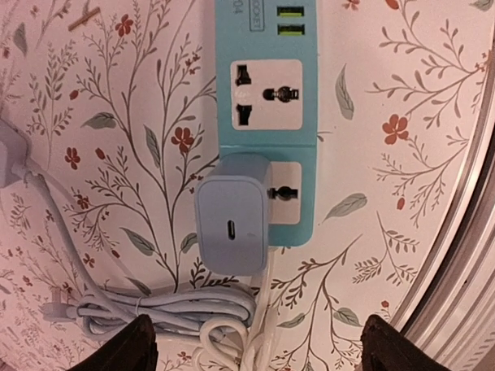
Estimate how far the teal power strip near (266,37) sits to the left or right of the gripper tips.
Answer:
right by 0.3 centimetres
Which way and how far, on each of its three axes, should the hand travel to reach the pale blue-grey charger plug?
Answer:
left by 1.0 centimetres / up by 4.2 centimetres / forward by 2.7 centimetres
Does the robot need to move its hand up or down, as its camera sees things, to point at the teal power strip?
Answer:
up
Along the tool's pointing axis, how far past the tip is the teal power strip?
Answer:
7.3 centimetres
